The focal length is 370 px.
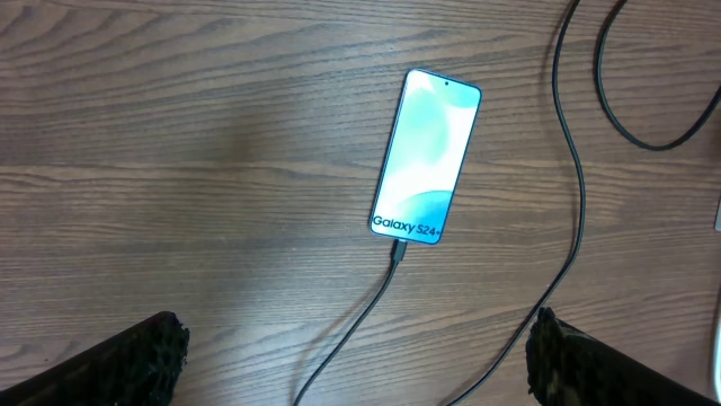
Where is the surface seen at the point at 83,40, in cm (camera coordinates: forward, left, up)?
(28.8, 22.1, 13.0)

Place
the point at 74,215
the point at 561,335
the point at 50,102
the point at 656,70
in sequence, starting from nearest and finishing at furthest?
1. the point at 561,335
2. the point at 50,102
3. the point at 74,215
4. the point at 656,70

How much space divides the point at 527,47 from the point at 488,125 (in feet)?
0.269

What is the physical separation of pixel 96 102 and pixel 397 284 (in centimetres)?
31.7

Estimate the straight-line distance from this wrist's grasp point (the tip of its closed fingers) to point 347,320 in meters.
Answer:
0.300

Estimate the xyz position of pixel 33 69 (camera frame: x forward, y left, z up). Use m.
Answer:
(0.287, 0.260, 0.106)

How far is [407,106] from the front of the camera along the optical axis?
0.336m

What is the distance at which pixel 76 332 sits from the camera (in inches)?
13.27

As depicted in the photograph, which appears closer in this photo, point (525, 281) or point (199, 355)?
point (199, 355)

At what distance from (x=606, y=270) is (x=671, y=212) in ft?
0.333

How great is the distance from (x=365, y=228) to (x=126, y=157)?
221mm

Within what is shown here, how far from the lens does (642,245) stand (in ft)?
1.403

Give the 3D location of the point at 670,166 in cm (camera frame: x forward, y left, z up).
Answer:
(41.0, -35.0, 4.2)

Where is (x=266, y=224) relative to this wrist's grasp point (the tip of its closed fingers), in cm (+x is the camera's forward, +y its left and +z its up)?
(25.0, 8.9, 1.4)

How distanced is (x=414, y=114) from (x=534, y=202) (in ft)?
0.547

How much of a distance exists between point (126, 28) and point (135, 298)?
9.24 inches

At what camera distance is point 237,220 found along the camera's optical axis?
0.340 metres

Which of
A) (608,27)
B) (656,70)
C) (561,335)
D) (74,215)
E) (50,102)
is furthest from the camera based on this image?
(656,70)

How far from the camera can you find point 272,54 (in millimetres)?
314

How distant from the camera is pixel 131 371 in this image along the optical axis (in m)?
0.075

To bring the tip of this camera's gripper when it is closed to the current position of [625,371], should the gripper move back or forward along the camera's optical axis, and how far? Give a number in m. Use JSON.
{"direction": "back", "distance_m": 0.030}

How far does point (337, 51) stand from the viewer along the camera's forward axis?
32.3 cm

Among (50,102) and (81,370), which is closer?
(81,370)

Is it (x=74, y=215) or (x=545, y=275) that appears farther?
(x=545, y=275)

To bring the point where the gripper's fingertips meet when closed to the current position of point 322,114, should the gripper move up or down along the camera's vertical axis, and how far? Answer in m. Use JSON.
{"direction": "up", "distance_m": 0.115}

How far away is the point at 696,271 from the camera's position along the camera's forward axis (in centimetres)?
45.1

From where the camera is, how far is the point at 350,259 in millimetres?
368
